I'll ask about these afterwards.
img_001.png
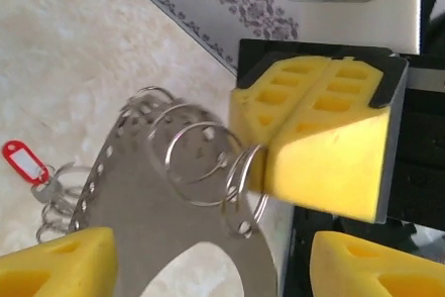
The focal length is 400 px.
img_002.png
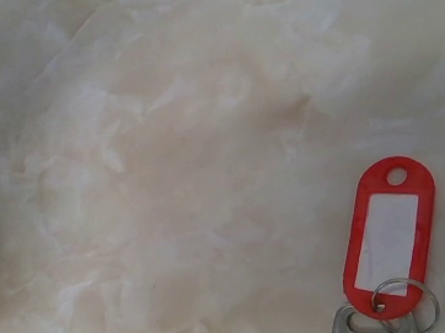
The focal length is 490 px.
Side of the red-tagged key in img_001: left.
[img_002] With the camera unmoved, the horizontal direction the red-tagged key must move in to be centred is left.
